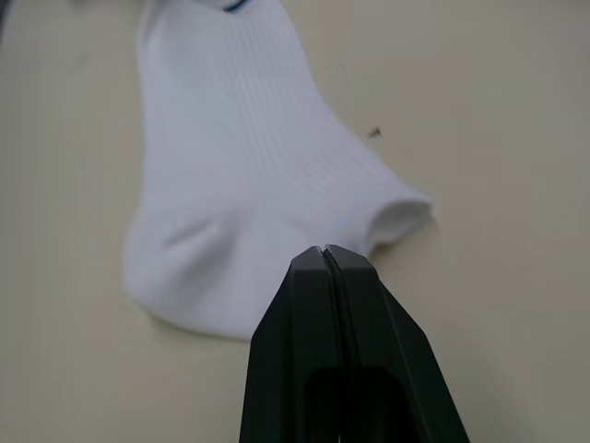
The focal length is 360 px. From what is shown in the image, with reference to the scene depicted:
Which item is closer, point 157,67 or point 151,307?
point 151,307

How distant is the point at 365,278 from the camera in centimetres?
7.2

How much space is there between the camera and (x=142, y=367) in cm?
9.9

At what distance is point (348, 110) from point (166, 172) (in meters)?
0.076

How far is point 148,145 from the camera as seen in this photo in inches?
5.58

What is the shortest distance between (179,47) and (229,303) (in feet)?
0.424

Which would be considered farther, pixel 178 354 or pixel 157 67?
pixel 157 67

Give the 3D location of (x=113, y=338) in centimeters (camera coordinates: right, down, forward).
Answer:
(-5.2, 3.4, 10.3)

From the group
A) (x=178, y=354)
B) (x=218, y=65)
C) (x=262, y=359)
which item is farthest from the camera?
(x=218, y=65)

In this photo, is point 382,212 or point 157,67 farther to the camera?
point 157,67

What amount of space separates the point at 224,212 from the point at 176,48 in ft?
0.324

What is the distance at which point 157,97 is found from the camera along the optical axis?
0.507 ft

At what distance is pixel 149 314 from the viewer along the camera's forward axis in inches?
4.17

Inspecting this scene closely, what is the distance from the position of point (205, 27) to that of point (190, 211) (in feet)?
0.361

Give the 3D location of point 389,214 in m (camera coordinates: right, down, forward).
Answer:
(0.031, -0.002, 0.116)

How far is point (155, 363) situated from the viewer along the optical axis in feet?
0.326

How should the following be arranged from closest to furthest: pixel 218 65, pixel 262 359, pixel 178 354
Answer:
pixel 262 359 → pixel 178 354 → pixel 218 65

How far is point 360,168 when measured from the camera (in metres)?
0.132

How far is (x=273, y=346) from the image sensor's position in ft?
0.205

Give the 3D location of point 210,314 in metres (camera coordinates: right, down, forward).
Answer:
(-0.025, 0.028, 0.106)

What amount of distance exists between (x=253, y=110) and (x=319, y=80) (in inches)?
1.33

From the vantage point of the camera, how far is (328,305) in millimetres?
65

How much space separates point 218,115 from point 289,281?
0.097 metres
